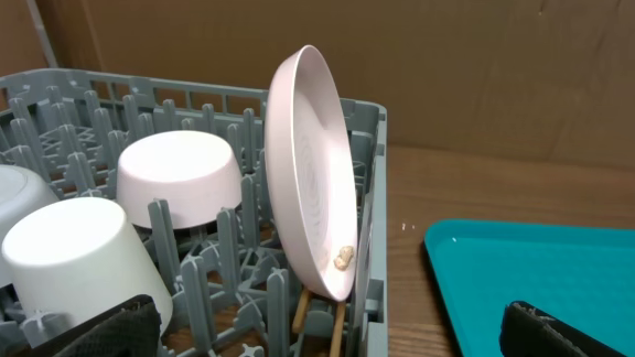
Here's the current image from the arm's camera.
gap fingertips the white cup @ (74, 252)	15.1 cm
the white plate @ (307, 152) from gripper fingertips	21.8 cm
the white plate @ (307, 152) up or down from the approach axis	down
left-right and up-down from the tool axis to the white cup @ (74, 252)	12.7 cm left, then 3.4 cm down
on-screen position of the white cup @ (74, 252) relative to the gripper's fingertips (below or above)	above
